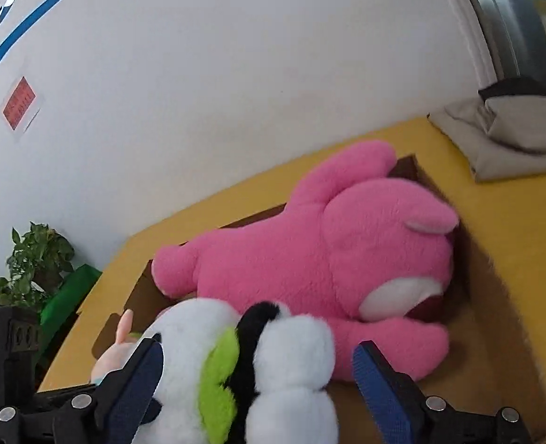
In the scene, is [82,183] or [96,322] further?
[82,183]

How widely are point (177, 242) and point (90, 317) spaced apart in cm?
30.6

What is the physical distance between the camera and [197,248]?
31.6 centimetres

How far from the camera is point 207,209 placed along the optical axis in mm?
775

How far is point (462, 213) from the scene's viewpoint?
32.4cm

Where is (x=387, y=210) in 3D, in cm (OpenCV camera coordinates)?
(8.5, -1.1, 20.4)

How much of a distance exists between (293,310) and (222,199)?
60.2cm

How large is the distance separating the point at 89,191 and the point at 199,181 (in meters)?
0.433

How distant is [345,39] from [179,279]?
0.626 meters

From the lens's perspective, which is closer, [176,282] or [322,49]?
[176,282]

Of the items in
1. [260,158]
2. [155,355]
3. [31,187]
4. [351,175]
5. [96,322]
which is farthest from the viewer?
[31,187]

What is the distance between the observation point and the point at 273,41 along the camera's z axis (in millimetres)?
594

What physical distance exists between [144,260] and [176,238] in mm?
115

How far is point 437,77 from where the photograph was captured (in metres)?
0.575

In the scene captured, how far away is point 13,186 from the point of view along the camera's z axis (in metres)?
0.896

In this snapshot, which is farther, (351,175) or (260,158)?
(260,158)

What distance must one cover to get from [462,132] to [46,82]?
45.26 inches

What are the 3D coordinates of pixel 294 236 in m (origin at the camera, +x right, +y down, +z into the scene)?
(0.018, 0.012, 0.244)

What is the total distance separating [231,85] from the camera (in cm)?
66.5

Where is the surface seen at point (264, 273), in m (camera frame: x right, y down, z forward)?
(-0.007, 0.043, 0.235)

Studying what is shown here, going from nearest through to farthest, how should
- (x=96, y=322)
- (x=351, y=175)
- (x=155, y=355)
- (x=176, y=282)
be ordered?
(x=155, y=355), (x=351, y=175), (x=176, y=282), (x=96, y=322)

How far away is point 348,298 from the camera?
201 millimetres

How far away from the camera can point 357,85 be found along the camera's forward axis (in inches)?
24.79
